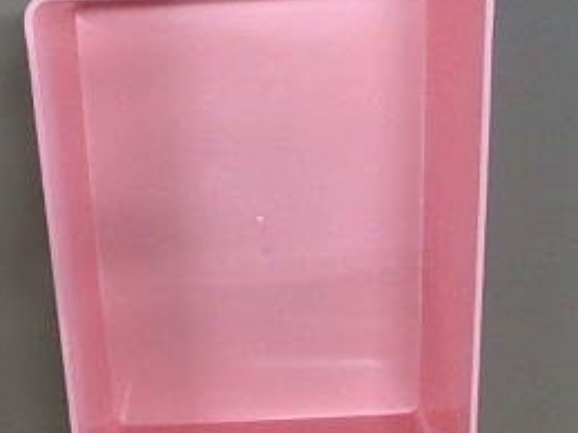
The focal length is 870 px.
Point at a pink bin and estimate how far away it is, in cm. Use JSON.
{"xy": [266, 148], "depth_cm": 56.1}
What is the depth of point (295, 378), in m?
0.610
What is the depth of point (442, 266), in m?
0.538
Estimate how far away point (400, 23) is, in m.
0.534
